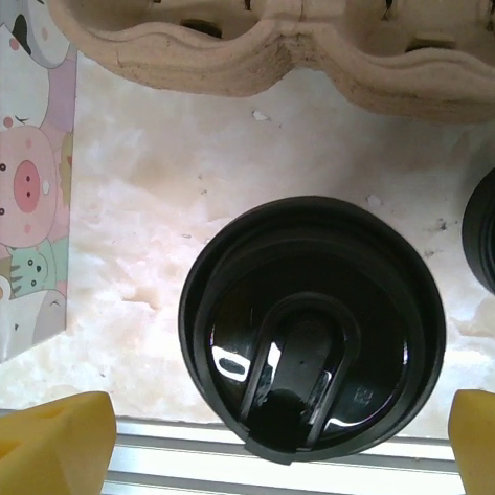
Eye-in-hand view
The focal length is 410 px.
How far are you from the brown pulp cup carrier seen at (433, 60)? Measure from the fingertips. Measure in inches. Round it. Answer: approx 5 in
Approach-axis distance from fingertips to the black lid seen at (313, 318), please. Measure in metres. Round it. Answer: 0.03 m from the fingertips.
